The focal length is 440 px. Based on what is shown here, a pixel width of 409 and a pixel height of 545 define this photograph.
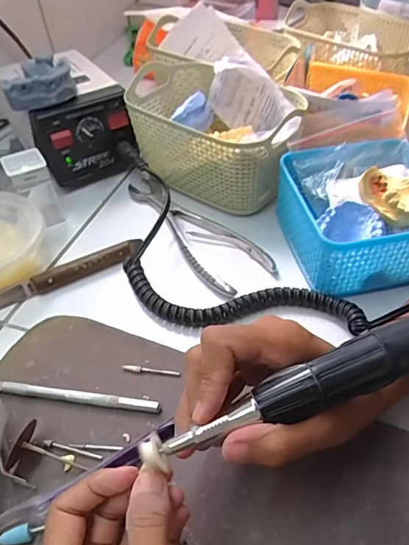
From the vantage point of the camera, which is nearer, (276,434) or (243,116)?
(276,434)

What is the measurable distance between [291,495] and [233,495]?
36 millimetres

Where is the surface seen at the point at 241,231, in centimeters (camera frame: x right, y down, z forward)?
(3.7, -3.6, 42.9)

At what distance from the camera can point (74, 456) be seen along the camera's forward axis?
280 mm

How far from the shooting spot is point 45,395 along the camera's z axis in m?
0.314

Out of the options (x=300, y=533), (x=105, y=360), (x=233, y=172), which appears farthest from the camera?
(x=233, y=172)

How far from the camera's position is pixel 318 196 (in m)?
0.410

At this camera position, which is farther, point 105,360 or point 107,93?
point 107,93

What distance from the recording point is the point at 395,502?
0.246 metres

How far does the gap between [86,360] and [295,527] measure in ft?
0.632

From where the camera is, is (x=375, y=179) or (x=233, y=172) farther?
(x=233, y=172)

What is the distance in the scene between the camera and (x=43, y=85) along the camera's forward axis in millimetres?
439

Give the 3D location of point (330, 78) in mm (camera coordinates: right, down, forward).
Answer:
(152, -224, 548)

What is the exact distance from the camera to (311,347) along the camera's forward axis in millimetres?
225

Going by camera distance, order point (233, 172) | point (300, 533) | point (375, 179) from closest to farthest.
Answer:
point (300, 533) → point (375, 179) → point (233, 172)

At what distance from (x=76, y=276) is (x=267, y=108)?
25.8 cm

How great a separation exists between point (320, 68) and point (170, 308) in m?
0.366

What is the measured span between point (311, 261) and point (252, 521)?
210 mm

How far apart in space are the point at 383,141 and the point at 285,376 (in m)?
0.297

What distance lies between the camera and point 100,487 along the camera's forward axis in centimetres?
21.5

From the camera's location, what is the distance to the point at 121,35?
80.9 cm

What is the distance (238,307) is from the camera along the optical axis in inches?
14.05

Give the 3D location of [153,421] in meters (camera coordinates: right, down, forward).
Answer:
(-0.035, 0.105, 0.296)
